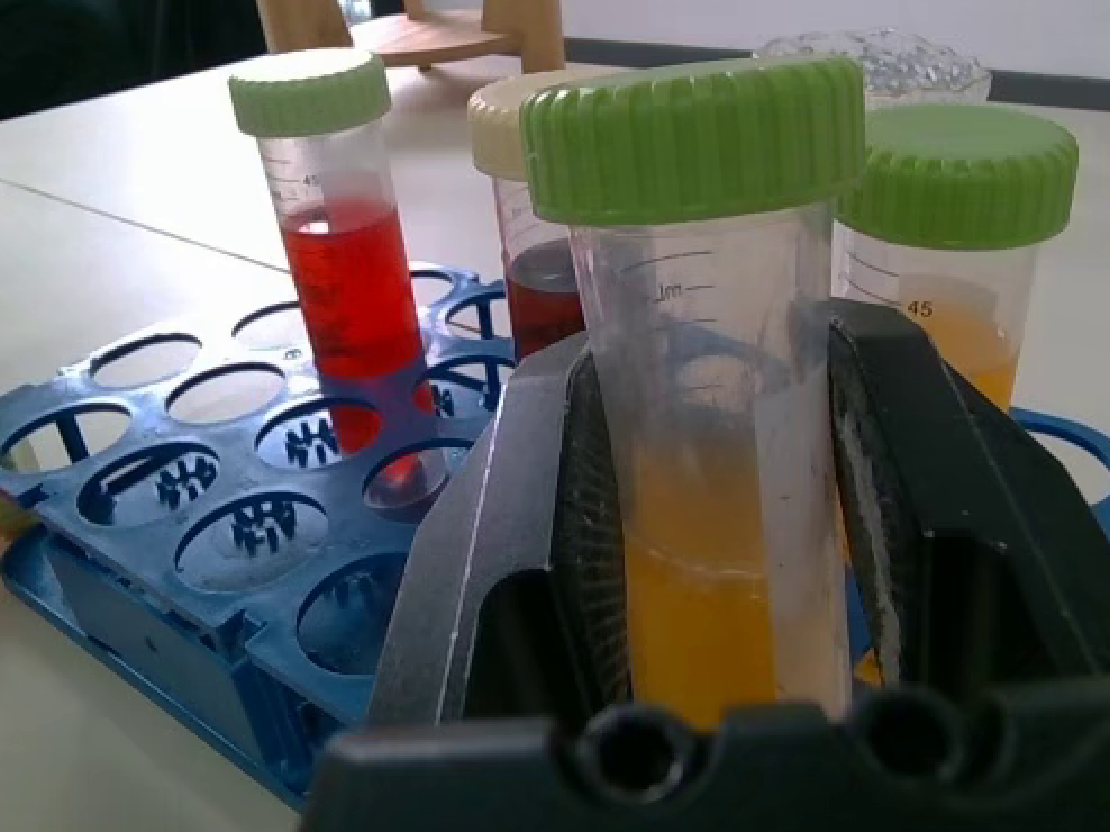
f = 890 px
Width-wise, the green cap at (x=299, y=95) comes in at 3 centimeters.
